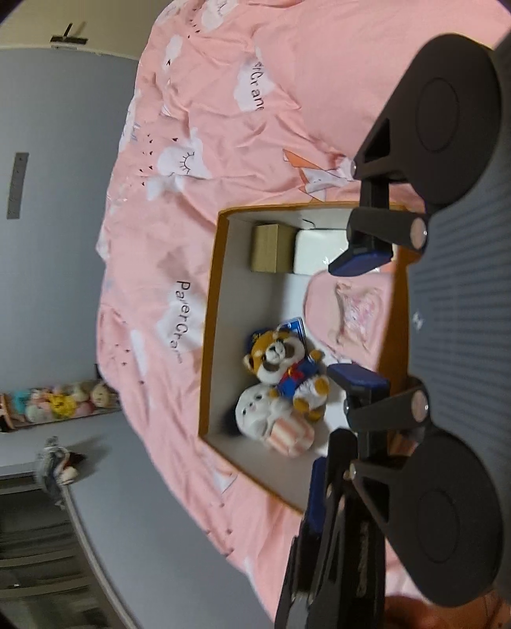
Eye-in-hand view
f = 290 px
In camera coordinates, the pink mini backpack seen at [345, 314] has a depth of 28.2 centimetres.
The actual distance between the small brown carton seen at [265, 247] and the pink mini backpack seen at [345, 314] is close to 13.3 centimetres.
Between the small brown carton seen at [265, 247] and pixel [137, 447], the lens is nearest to the small brown carton seen at [265, 247].
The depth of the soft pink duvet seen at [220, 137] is 44.9 centimetres.
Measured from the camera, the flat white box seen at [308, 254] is 34.7 centimetres away.
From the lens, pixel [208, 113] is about 47.5 centimetres away.
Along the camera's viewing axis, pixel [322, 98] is 22.4 centimetres out.
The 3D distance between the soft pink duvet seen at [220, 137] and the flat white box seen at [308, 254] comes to 29.5 centimetres.
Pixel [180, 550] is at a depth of 110.9 centimetres.
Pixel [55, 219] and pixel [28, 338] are 81.6 centimetres apart.
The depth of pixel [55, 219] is 144.4 centimetres.
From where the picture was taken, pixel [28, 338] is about 152.2 centimetres away.
